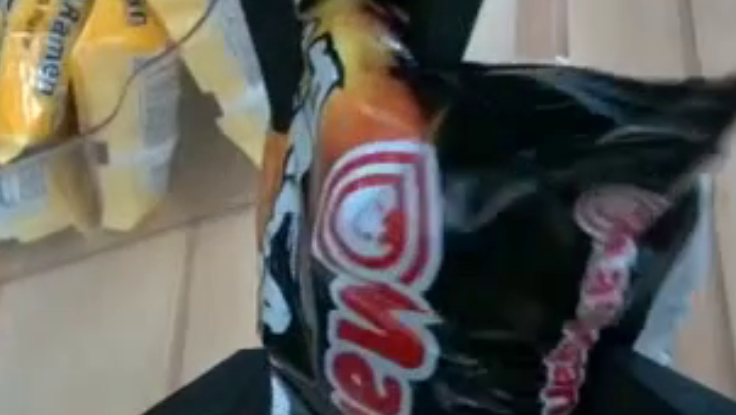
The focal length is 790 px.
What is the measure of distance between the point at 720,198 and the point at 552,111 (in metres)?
0.21

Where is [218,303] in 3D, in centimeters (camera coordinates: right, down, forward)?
(-6.3, 4.1, 33.7)

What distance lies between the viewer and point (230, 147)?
37.3 centimetres

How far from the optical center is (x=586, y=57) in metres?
0.34

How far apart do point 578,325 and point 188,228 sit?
280 millimetres

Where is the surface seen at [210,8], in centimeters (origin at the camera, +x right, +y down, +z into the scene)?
(-5.3, -6.6, 27.6)

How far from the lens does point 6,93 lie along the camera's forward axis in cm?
27.7

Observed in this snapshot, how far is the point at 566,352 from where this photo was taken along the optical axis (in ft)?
0.33

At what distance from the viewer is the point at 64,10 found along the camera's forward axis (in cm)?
28.5

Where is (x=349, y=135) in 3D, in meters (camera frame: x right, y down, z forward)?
(-0.002, -0.009, 0.107)

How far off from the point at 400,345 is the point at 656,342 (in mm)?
37

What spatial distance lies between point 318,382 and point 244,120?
219 mm

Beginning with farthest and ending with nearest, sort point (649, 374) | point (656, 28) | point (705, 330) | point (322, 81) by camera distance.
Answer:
point (656, 28) > point (705, 330) > point (322, 81) > point (649, 374)

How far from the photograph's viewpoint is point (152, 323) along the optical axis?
0.34 m

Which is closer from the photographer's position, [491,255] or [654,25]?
[491,255]

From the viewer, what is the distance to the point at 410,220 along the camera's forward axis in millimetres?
99

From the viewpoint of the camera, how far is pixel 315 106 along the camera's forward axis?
12.2 centimetres

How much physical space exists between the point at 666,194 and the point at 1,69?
0.814ft

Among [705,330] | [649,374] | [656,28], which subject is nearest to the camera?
[649,374]

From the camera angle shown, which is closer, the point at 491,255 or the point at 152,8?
the point at 491,255

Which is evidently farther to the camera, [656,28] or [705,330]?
[656,28]

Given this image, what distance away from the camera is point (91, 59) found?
0.28 meters
